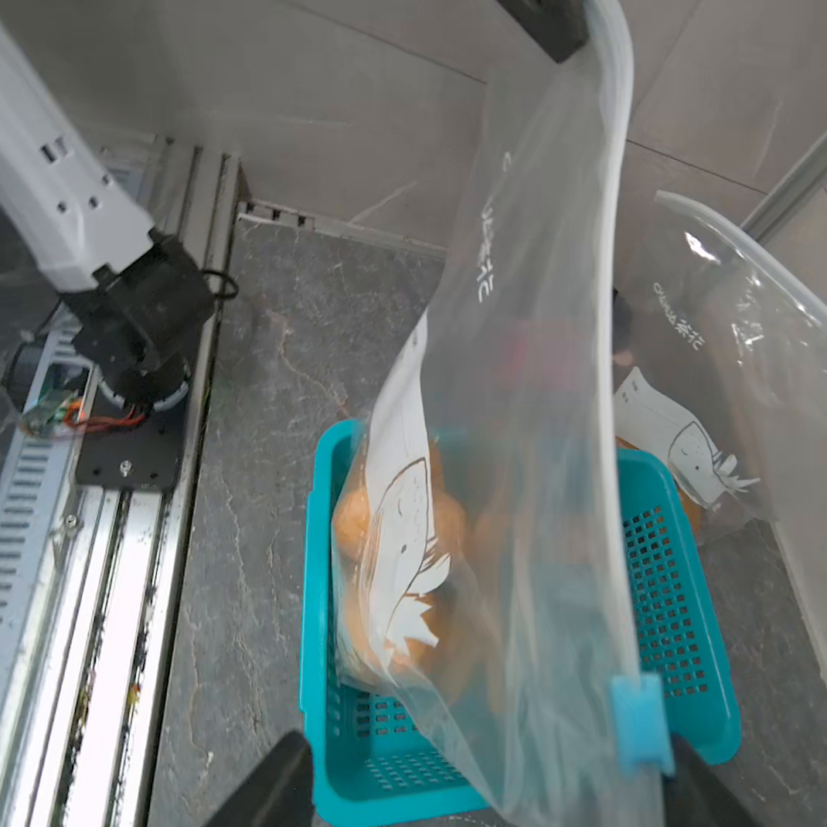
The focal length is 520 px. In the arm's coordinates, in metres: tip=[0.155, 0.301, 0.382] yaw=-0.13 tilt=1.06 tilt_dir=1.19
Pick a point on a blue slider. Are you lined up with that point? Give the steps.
Blue slider: pixel (639, 719)
Going straight down, the gripper lands at: (291, 782)
Offset right in the image ≈ 0.015 m
Offset up in the image ≈ 0.004 m
Image right, in the arm's axes = (cos(yaw), sin(yaw)) = (cos(-0.13), sin(-0.13)) = (0.992, -0.130)
Image up, in the arm's axes = (-sin(yaw), cos(yaw)) = (0.130, 0.992)
Move = offset right × image right + offset up × image up = 0.015 × (0.992, -0.130) + 0.004 × (0.130, 0.992) = (0.015, 0.002) m
Goal = tip + move = (0.155, 0.301) + (0.015, 0.002) = (0.170, 0.303) m
Length of the move = √(0.015² + 0.002²) = 0.015 m
Lined up (within 0.02 m)? 0.015 < 0.02, so yes
